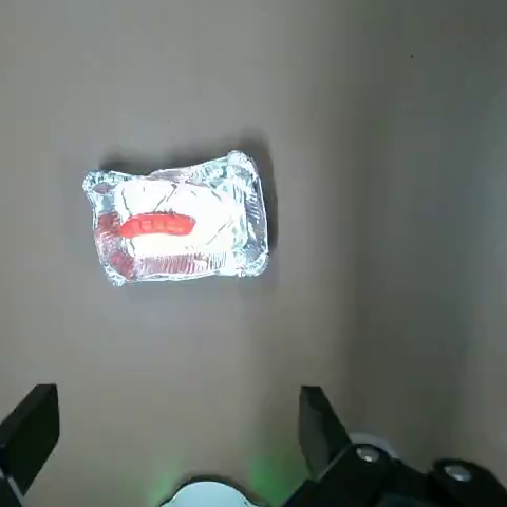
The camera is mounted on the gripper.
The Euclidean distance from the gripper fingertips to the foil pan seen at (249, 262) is 38 cm.
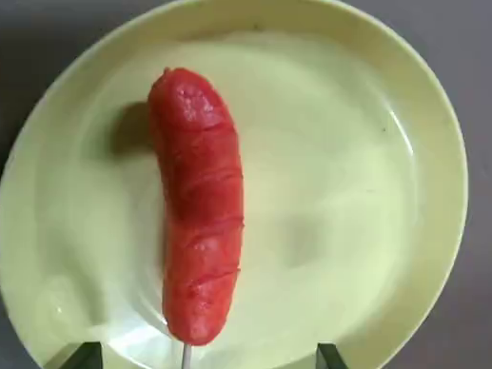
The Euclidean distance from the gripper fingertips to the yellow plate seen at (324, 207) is 8 cm.
